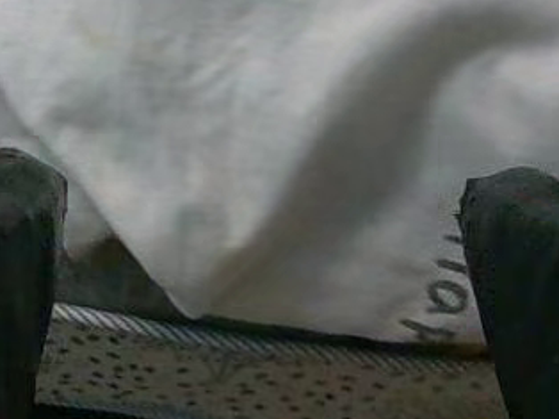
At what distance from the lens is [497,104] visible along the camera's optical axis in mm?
230

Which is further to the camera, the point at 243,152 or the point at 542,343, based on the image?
the point at 243,152

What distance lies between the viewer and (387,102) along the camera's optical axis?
0.227 m

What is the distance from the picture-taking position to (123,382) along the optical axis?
0.398 m

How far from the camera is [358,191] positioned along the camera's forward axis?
0.788 feet

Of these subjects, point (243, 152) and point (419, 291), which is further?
point (419, 291)

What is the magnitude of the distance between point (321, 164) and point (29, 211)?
155 millimetres

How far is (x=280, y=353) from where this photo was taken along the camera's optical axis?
345mm

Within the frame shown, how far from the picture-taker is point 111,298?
31.8 cm

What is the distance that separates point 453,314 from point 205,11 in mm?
141

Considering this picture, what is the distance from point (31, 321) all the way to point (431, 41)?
170mm

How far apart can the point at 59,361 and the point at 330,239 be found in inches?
7.74

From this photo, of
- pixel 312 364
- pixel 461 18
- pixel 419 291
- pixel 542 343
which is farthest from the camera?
pixel 312 364

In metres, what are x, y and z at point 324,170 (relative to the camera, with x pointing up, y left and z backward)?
(0.013, -0.014, -0.232)

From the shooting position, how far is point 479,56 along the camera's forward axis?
0.742 ft

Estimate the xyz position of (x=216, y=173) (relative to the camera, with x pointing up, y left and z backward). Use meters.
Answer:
(0.011, 0.020, -0.231)

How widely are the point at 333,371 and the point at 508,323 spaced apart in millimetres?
286

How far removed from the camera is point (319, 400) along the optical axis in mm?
404

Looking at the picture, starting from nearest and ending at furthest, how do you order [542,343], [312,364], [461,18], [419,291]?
[542,343] < [461,18] < [419,291] < [312,364]

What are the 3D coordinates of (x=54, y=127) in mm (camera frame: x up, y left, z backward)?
(27, 74, -232)

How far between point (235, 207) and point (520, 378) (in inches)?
5.89

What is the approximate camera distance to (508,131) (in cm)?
23.2

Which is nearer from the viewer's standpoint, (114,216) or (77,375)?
(114,216)
